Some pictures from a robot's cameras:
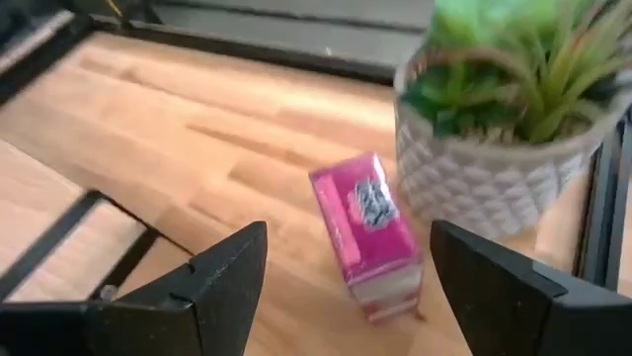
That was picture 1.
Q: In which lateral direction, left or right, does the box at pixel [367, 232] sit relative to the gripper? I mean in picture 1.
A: right
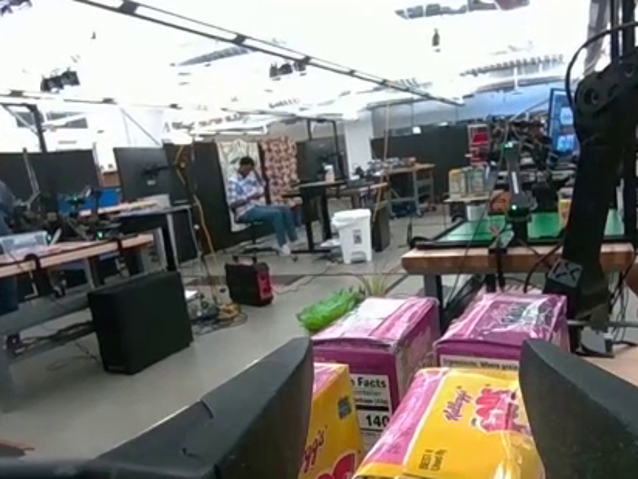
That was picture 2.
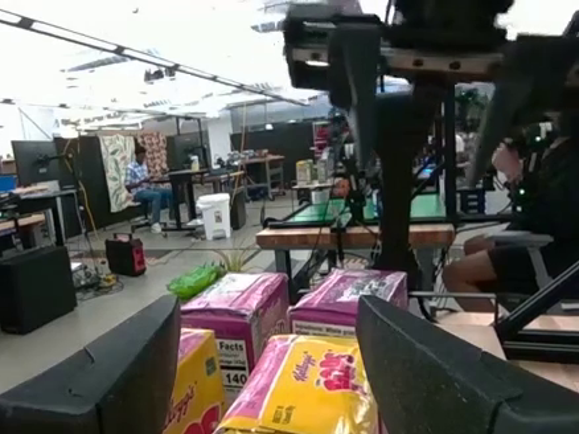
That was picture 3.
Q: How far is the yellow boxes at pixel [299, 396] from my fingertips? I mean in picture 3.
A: 0.037 m
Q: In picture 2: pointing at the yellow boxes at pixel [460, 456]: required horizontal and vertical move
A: right: 0.010 m, then down: 0.027 m
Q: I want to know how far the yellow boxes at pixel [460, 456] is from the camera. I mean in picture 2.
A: 0.122 m
